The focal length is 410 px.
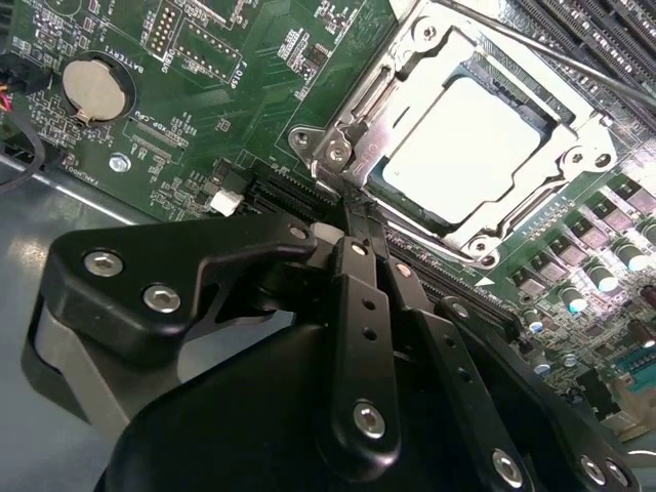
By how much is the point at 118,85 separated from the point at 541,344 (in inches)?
8.48

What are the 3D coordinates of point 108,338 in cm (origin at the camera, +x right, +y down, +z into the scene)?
(-3.6, 1.6, 6.6)

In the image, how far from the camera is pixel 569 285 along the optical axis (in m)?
0.179

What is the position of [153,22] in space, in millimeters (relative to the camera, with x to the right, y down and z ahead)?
(-54, -69, 125)

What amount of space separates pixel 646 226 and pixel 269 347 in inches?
6.48

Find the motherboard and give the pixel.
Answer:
(205, 114)

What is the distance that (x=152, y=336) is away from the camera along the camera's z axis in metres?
0.065

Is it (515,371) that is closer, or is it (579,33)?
(515,371)

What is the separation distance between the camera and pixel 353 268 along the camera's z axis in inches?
4.32

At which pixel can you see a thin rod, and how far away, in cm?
[543,49], 12.4 cm

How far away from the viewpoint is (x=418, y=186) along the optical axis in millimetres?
146

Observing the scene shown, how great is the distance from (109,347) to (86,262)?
1.5 centimetres

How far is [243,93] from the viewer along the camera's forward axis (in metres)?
0.137

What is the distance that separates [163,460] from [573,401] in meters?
0.236

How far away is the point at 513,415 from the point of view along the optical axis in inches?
3.65

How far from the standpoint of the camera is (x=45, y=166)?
0.142m

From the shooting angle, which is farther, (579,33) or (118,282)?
(579,33)

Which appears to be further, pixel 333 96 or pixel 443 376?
pixel 333 96

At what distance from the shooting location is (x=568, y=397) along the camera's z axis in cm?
22.1
